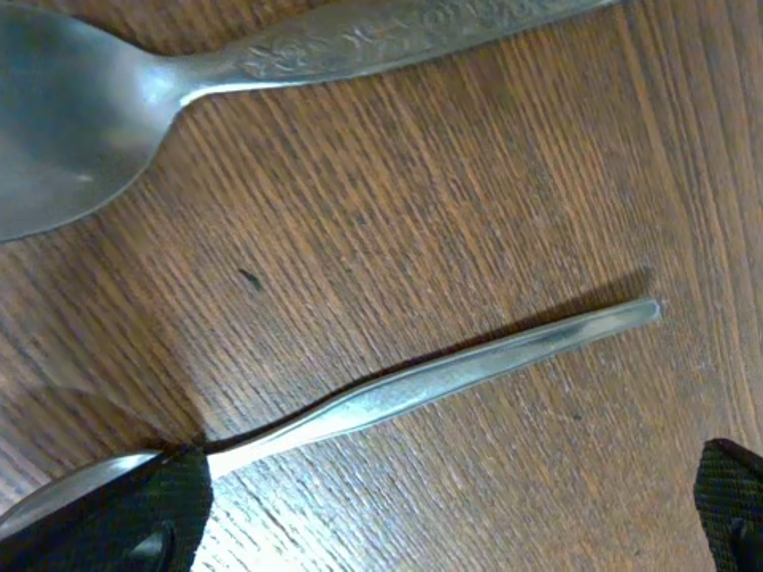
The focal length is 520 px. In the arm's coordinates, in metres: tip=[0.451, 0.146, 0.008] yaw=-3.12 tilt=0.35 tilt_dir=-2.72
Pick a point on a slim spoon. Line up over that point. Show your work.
Slim spoon: at (455, 374)
Going straight down, the gripper lands at: (424, 416)
Error right in the image ~ 0.006 m
Error up in the image ~ 0.010 m
Image right, in the arm's axes = (cos(yaw), sin(yaw)) = (cos(-3.12), sin(-3.12)) = (-1.000, -0.022)
Image up, in the arm's axes = (-sin(yaw), cos(yaw)) = (0.022, -1.000)
Move = error right * image right + error up * image up = 0.006 * (-1.000, -0.022) + 0.010 * (0.022, -1.000) = (-0.006, -0.010) m
Target = tip + move = (0.451, 0.146) + (-0.006, -0.010) = (0.445, 0.136) m
Length of the move = sqrt((-0.006)**2 + (-0.010)**2) = 0.012 m
Lined up already (within 0.02 m)? 0.012 < 0.02, so yes
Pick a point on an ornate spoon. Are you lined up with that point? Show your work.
Ornate spoon: at (56, 118)
Going straight down, the gripper lands at: (424, 416)
Error right in the image ~ -0.053 m
Error up in the image ~ 0.061 m
Image right, in the arm's axes = (cos(yaw), sin(yaw)) = (cos(-3.12), sin(-3.12)) = (-1.000, -0.022)
Image up, in the arm's axes = (-sin(yaw), cos(yaw)) = (0.022, -1.000)
Move = error right * image right + error up * image up = -0.053 * (-1.000, -0.022) + 0.061 * (0.022, -1.000) = (0.054, -0.060) m
Target = tip + move = (0.451, 0.146) + (0.054, -0.060) = (0.505, 0.086) m
Length of the move = sqrt(0.054**2 + (-0.060)**2) = 0.081 m
Lined up (within 0.02 m)? 0.081 >= 0.02, so no
